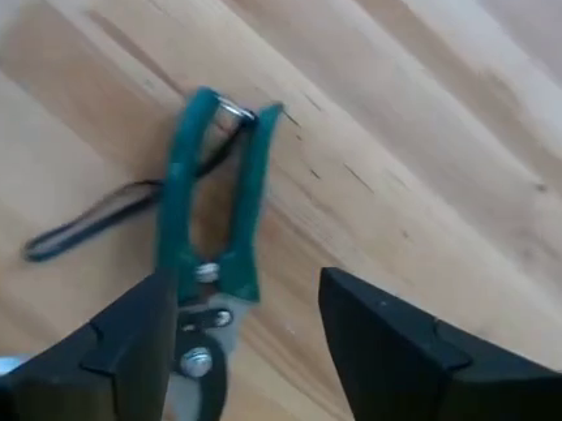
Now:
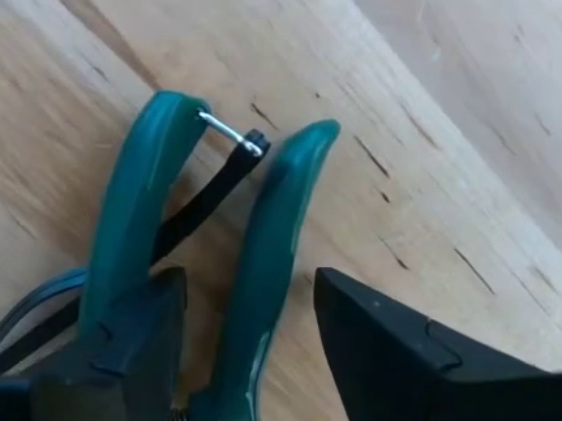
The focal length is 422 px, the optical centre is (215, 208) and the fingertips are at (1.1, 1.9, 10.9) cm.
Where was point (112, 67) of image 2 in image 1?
[154, 80]
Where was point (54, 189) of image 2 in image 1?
[126, 144]
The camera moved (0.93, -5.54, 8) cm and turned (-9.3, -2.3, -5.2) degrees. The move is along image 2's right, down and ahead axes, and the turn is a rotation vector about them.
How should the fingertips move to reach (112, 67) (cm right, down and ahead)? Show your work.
Match in image 1: (154, 80)
Lens distortion: small
With the camera's turn undone = (154, 80) rotated by (9.3, 2.3, 5.2) degrees = (184, -3)
Shift in x = 184 - 112 = 72 px
Pixels from centre = 184 - 215 = -31 px
Depth = (focal length * move right - pixels from centre * move ahead) / shift = (422 * 0.93 - (-31) * 8) / 72 = (392.46 - (-248)) / 72 = 640.46 / 72 = 8.9 cm
Right of the camera = (x - centre x) * depth / focal length = (112 - 215) * 8.9 / 422 = -2.2 cm
Down from the camera = (y - centre y) * depth / focal length = (67 - 208) * 8.9 / 422 = -3.0 cm
Offset = (right, down, depth) - fingertips = (-2.2, -3.0, 8.9) - (1.1, 1.9, 10.9) = (-3.3, -4.9, -2.0) cm
Would closing now pinch that exact spot? no
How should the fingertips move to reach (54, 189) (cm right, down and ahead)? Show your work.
Match in image 1: (126, 144)
Lens distortion: small
With the camera's turn undone = (126, 144) rotated by (9.3, 2.3, 5.2) degrees = (150, 65)
Shift in y = 65 - 189 = -124 px
Pixels from centre = 65 - 208 = -143 px
Depth = (focal length * move down - pixels from centre * move ahead) / shift = (422 * (-5.54) - (-143) * 8) / (-124) = (-2337.88 - (-1144)) / (-124) = -1193.88 / (-124) = 9.6 cm
Right of the camera = (x - centre x) * depth / focal length = (54 - 215) * 9.6 / 422 = -3.7 cm
Down from the camera = (y - centre y) * depth / focal length = (189 - 208) * 9.6 / 422 = -0.4 cm
Offset = (right, down, depth) - fingertips = (-3.7, -0.4, 9.6) - (1.1, 1.9, 10.9) = (-4.8, -2.3, -1.3) cm
Would closing now pinch that exact spot? no
